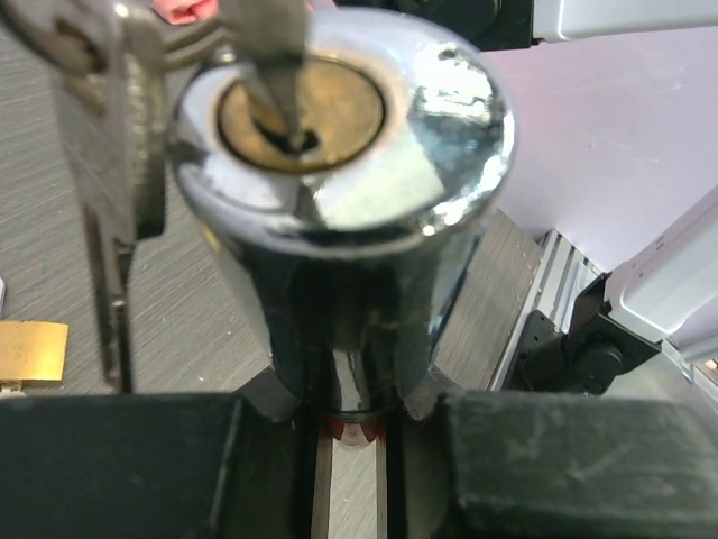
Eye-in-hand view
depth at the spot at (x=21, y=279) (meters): 0.307
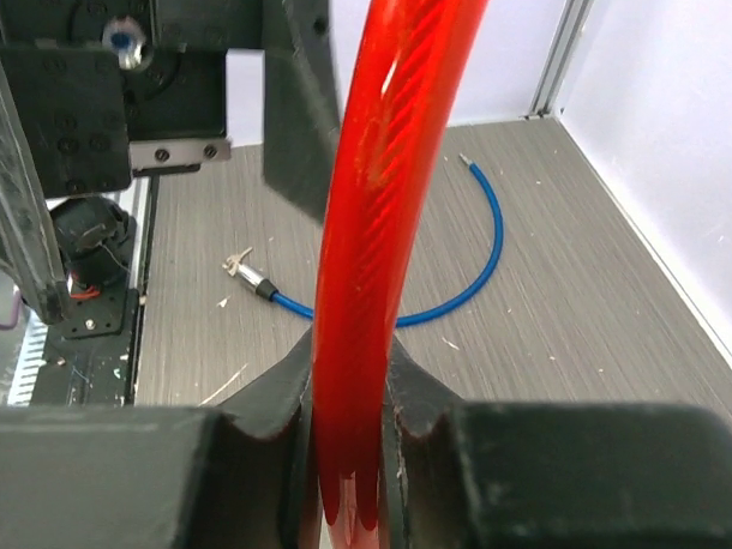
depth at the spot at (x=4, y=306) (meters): 0.592
